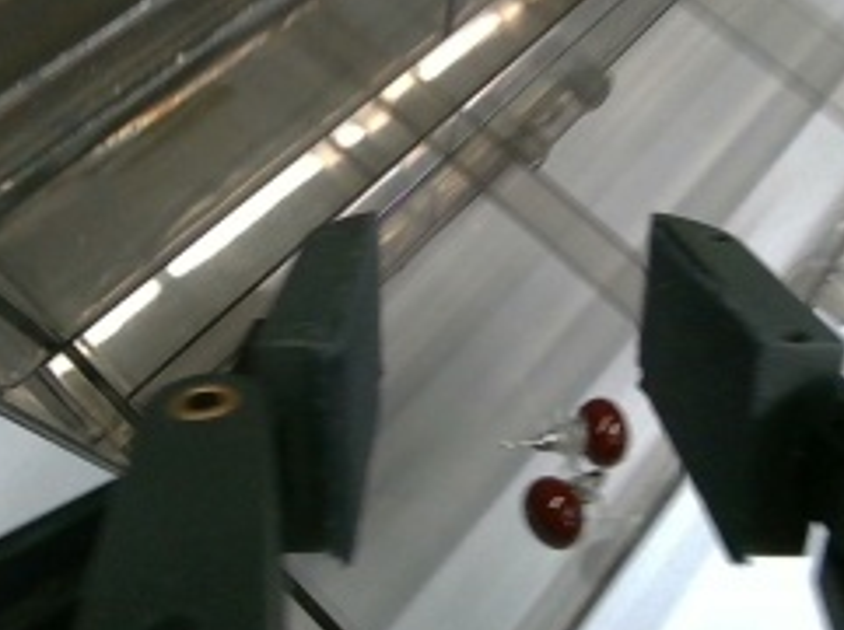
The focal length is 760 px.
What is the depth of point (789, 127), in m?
0.213
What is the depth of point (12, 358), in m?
0.086
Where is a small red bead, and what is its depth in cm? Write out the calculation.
Location: (555, 502)
Endpoints: (555, 481), (555, 547)
Size in the image = 547 − 481 = 66 px
Physical size ≈ 1.0 cm
Distance from the camera = focal length × physical size / size in the image = 760 × 1.0 / 66 = 11.5 cm
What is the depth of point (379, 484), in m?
0.163
